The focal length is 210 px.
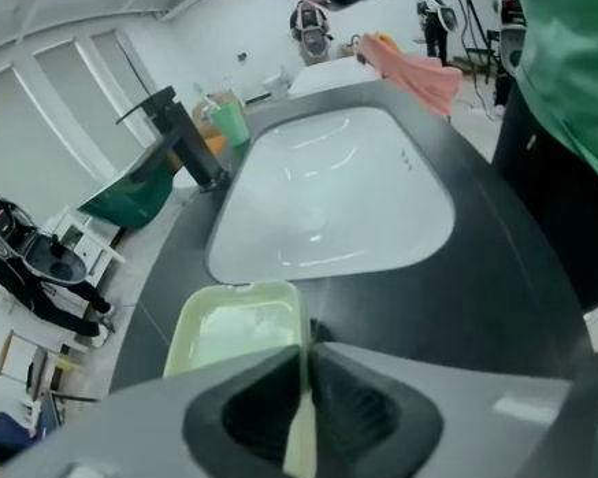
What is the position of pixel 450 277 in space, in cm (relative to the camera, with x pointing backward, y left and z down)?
(-16.0, -13.5, 3.4)

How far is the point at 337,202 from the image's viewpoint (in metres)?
0.277

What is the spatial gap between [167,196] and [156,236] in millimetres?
773

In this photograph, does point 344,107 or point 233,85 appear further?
point 233,85

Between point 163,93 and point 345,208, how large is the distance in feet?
1.067

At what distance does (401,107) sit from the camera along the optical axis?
0.387 m

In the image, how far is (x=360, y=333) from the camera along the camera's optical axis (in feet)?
0.512

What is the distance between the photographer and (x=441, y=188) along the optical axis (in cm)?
22.8

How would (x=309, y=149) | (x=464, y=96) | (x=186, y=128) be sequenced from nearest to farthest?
1. (x=186, y=128)
2. (x=309, y=149)
3. (x=464, y=96)

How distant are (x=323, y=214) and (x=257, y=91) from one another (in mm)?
5589

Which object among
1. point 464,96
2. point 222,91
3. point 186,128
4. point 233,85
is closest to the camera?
point 186,128

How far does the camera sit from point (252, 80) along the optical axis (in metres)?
4.227

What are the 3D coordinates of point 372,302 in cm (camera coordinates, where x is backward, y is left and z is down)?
(-16.9, -6.4, 5.4)

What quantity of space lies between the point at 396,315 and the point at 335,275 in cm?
6.5

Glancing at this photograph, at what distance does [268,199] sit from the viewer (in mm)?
317

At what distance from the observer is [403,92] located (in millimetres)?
443

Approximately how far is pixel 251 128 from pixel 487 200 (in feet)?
1.864

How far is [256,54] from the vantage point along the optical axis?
377.6 cm

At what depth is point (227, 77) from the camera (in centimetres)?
413.4

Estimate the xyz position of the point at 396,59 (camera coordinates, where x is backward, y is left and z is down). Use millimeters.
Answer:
(-1158, -708, -1310)

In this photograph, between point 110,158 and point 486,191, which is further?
point 110,158

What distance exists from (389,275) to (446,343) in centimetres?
7.4

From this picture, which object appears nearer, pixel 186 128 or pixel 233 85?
pixel 186 128
